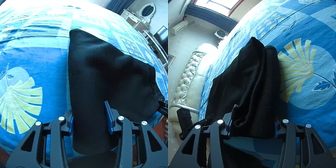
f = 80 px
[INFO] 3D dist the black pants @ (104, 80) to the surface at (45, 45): 177 mm.
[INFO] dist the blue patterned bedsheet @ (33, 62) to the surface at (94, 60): 137 mm.
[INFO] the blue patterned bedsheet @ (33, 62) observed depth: 151 mm.
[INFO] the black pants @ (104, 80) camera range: 126 mm.
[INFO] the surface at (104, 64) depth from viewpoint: 134 mm.
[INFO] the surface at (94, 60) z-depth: 127 mm.
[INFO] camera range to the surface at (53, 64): 164 mm.
